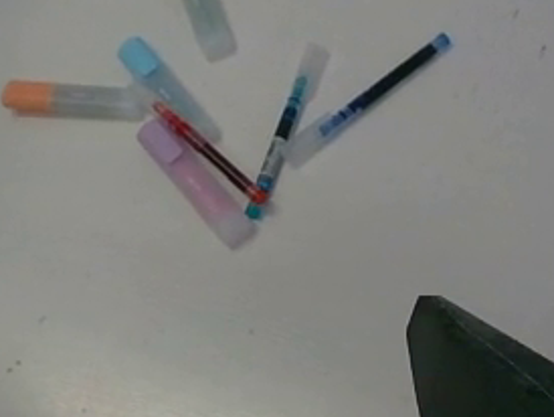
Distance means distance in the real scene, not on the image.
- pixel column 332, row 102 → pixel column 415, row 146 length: 6.8 cm
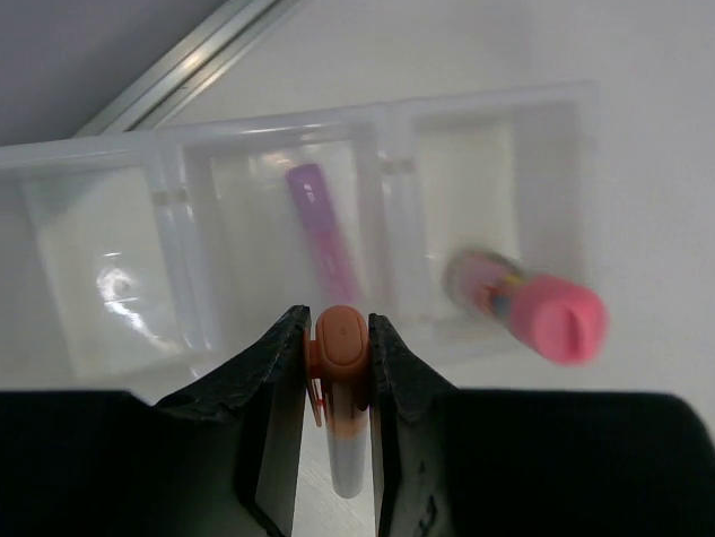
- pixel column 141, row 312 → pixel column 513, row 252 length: 27.8 cm
